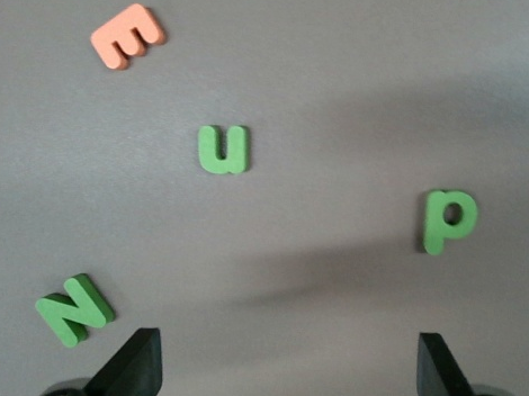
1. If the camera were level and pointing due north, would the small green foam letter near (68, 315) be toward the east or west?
West.
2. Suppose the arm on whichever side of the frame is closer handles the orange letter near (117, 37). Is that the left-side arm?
Yes.
